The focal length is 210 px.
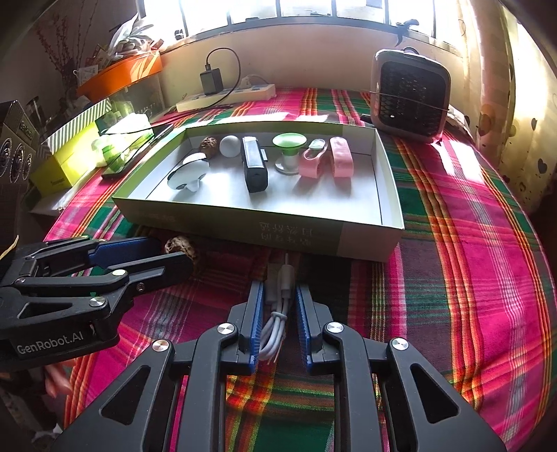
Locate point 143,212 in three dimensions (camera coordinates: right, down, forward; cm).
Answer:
(-11.7, -1.8, 16.1)

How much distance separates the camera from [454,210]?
0.16m

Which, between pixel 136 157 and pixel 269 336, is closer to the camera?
pixel 269 336

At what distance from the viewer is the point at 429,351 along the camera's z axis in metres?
0.09

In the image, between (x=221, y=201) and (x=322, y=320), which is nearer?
(x=322, y=320)

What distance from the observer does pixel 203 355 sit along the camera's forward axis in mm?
63

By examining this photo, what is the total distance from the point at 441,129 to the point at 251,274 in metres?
0.32

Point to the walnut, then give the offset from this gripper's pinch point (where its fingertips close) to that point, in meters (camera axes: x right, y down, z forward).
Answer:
(179,245), offset (-0.064, -0.029, 0.000)

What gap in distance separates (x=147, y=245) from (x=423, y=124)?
0.35 meters

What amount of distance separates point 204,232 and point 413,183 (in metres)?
0.21

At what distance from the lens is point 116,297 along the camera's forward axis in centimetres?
6.8

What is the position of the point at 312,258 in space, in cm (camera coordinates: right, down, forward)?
(2.5, 1.7, 14.5)

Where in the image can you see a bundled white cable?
(277, 313)

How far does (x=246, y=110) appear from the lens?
0.36 metres

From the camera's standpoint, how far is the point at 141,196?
0.20 m

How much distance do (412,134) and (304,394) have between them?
0.33 meters

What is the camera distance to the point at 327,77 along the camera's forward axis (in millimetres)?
443

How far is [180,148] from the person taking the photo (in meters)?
0.25

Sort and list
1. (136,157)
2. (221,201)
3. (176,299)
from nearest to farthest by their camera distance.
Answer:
1. (176,299)
2. (221,201)
3. (136,157)
